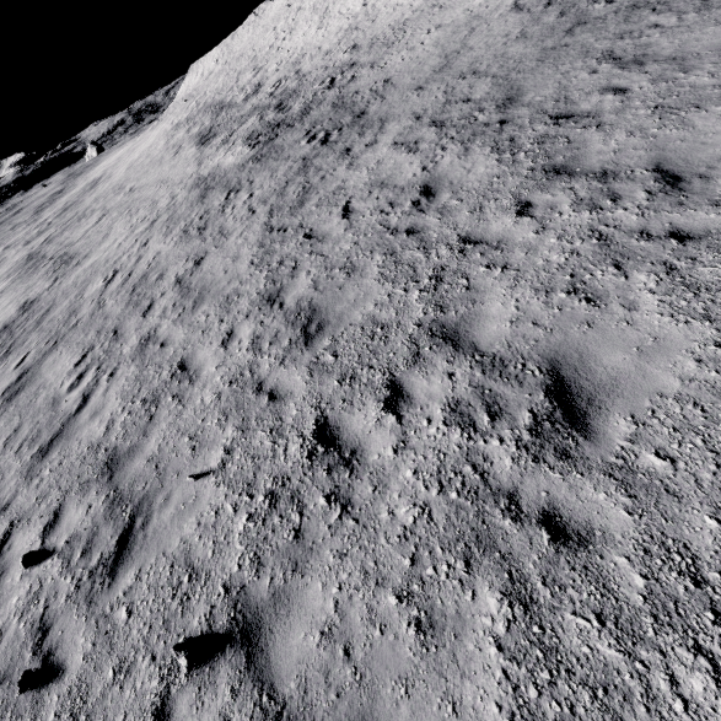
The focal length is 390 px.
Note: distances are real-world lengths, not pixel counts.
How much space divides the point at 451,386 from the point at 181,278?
29.3 ft

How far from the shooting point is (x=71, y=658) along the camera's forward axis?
170 inches

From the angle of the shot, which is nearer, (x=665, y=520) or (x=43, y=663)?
(x=665, y=520)

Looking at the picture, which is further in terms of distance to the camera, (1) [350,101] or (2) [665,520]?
(1) [350,101]

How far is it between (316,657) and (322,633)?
0.19m

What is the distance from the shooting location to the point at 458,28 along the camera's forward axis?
16887mm

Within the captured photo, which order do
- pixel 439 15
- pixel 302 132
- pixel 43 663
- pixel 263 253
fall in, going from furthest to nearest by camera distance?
pixel 439 15
pixel 302 132
pixel 263 253
pixel 43 663

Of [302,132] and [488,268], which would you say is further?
[302,132]

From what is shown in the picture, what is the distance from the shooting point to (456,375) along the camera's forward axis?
4.93m

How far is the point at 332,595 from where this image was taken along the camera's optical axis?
372cm

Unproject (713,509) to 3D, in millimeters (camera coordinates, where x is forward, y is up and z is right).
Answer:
(3106, -1165, 2748)

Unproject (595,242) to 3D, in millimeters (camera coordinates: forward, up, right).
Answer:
(5554, 1619, 3230)

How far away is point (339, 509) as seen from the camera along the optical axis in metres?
4.31

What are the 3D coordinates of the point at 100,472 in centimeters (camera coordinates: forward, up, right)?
(644, -188, -438)

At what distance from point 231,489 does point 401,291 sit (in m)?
3.94

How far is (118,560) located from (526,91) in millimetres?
12706

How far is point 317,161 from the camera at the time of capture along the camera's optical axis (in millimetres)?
12745

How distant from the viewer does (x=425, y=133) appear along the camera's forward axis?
1072 centimetres

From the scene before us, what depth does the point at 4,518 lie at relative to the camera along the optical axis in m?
6.66

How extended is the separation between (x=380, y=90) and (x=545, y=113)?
903 centimetres

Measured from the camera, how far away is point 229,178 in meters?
15.9

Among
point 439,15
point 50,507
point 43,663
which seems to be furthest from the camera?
point 439,15

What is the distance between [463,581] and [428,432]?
1.58 meters
